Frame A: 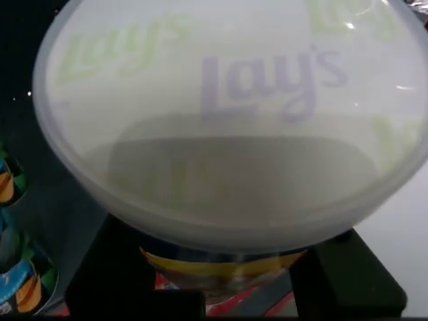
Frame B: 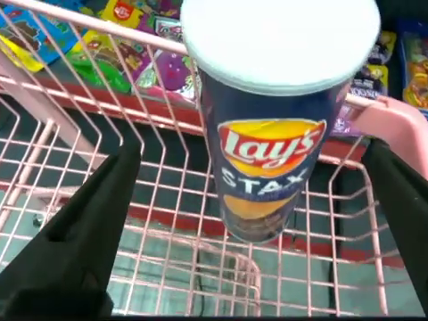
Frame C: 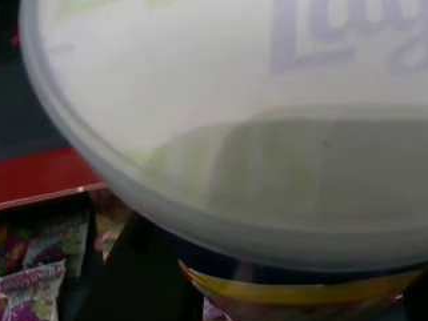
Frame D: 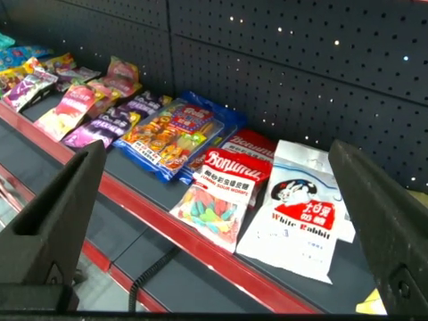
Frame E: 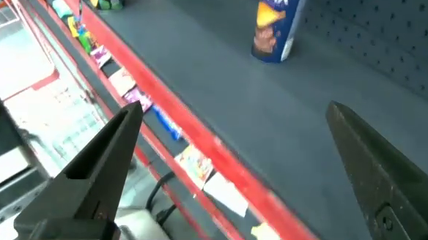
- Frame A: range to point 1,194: 29.3 centimeters
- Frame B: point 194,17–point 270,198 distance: 10.7 centimeters
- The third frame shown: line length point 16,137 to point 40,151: 3.2 centimeters
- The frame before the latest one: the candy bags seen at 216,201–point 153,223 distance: 12.5 centimeters
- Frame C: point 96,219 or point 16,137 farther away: Point 96,219
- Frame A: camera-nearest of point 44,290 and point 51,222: Point 44,290
